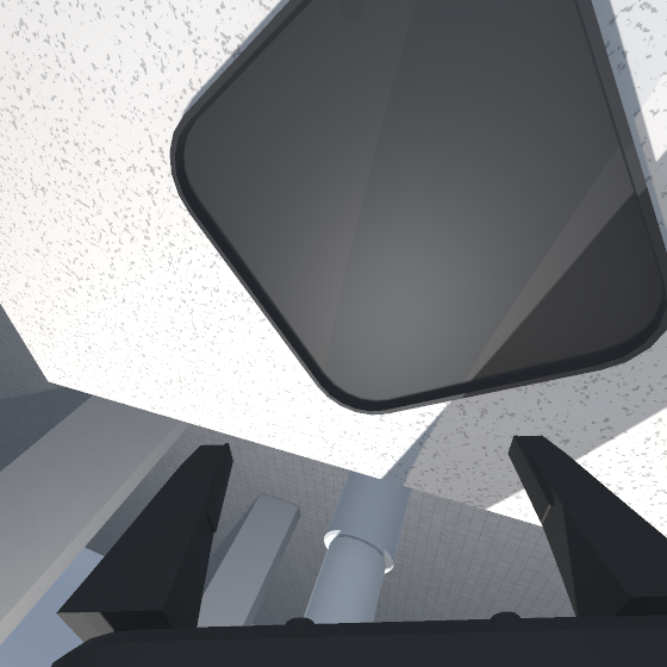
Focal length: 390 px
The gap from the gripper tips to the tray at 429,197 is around 17 centimeters.
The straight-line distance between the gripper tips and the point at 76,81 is 33 centimeters.
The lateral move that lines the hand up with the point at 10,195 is 31 centimeters left.
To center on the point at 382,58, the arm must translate right.
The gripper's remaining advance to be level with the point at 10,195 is 30 centimeters.
